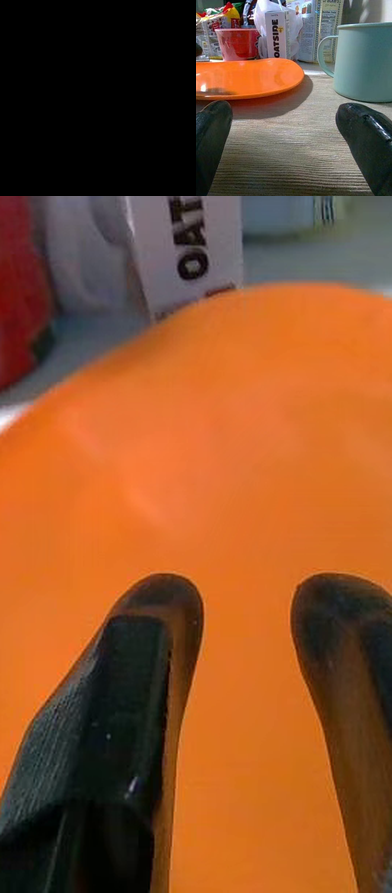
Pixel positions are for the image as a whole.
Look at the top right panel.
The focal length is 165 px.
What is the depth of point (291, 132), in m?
0.129
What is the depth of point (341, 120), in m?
0.095
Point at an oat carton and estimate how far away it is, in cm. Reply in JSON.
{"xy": [278, 34], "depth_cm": 35.4}
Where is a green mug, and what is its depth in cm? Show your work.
Position in the image: (370, 61)
Endpoints: (360, 23), (360, 101)
Span in the image = 101 - 23 = 78 px
Real span ≈ 8.1 cm
Depth = focal length × real span / span in the image = 165 × 8.1 / 78 = 17.1 cm
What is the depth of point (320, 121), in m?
0.145
